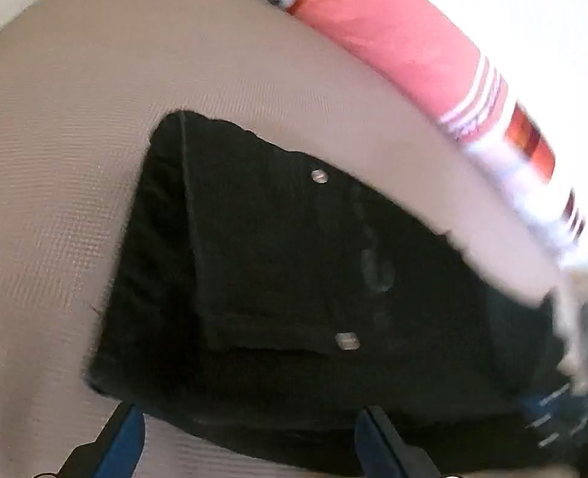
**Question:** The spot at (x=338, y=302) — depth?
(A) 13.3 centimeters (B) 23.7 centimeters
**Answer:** B

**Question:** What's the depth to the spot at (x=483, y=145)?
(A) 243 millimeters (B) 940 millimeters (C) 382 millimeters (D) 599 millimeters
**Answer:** D

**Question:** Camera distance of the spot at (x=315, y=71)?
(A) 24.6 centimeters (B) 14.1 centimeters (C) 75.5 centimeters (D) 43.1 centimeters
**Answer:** D

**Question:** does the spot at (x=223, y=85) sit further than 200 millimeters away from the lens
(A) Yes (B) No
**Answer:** A

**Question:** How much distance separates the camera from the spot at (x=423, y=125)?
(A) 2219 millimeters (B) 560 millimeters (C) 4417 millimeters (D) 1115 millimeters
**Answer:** B

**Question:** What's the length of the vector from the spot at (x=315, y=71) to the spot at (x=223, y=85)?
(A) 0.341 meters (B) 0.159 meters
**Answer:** B

